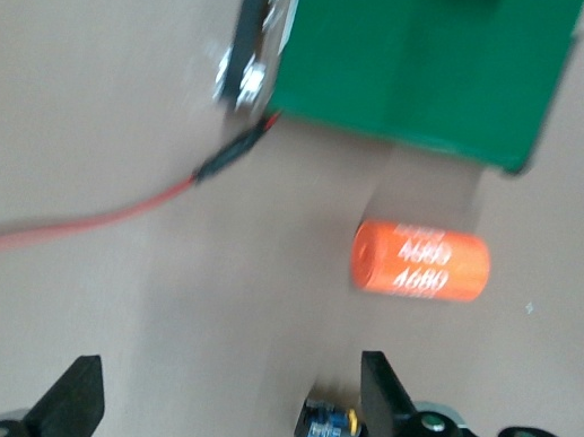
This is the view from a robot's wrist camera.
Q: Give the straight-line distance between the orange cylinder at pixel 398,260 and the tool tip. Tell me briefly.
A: Estimated at 15.1 centimeters.
